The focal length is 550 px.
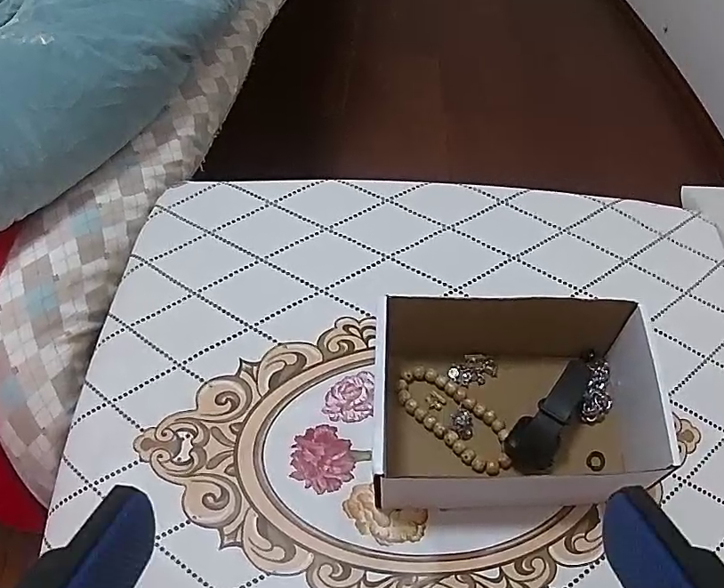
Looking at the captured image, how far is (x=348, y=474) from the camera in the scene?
344 mm

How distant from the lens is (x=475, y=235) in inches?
18.33

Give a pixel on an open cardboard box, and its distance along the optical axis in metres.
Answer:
(527, 487), 0.284 metres

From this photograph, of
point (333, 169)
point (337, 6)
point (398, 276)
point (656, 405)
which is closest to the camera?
point (656, 405)

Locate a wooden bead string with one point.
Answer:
(443, 416)

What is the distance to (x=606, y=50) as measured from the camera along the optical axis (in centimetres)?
156.3

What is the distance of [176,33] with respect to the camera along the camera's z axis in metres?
0.533

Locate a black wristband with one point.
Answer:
[545,425]

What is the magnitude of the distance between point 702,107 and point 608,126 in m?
0.306

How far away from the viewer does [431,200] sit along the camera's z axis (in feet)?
1.612

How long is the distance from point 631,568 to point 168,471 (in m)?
0.327

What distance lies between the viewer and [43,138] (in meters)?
0.413

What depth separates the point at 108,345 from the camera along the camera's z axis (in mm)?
409

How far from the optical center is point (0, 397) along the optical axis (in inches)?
14.82

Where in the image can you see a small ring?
(594, 461)

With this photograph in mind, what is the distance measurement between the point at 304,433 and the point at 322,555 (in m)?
0.085

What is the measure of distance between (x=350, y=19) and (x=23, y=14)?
136.9 cm

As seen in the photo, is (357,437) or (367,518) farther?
(357,437)

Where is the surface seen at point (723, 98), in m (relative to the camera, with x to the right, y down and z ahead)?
(0.929, -0.527, 1.126)

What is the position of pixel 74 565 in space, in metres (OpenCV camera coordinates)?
(-0.050, 0.046, 0.076)
